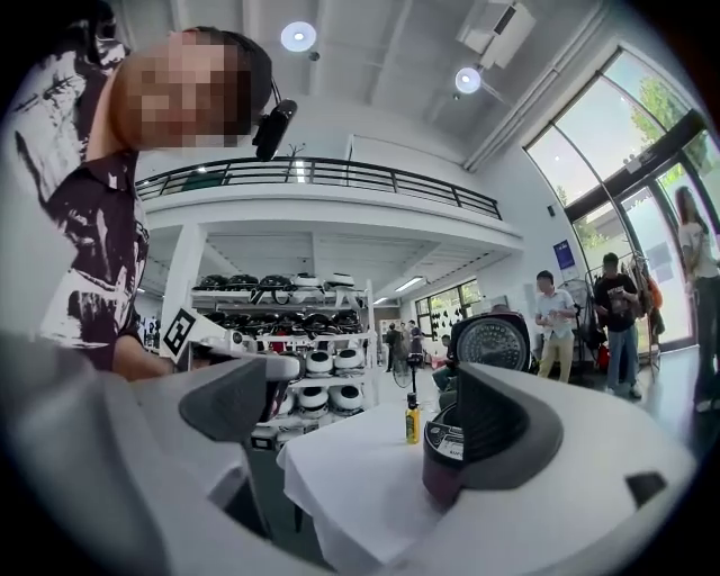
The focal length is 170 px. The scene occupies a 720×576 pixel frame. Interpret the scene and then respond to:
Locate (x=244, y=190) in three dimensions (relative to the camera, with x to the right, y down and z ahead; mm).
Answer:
(-1325, -1076, 1619)

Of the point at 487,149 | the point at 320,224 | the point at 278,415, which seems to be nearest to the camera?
the point at 278,415

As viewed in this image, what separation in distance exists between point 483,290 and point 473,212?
2.226 metres

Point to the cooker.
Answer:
[447, 440]

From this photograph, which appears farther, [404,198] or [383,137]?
[383,137]

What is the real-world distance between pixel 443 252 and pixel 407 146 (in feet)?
8.399

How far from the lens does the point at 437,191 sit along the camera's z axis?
2707 millimetres

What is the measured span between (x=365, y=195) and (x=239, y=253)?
2.562 meters

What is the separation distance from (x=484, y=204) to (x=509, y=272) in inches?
62.02

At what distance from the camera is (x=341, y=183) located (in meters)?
2.364

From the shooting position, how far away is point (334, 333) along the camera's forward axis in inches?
62.40

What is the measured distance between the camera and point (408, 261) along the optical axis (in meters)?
3.598

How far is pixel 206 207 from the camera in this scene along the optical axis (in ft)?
5.083

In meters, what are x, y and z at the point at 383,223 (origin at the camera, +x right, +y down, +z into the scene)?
(0.295, -0.718, 1.965)

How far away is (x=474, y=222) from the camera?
231.5 centimetres

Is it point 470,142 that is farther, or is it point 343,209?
point 470,142

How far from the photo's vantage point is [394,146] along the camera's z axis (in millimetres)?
3094

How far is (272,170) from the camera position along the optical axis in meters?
2.201
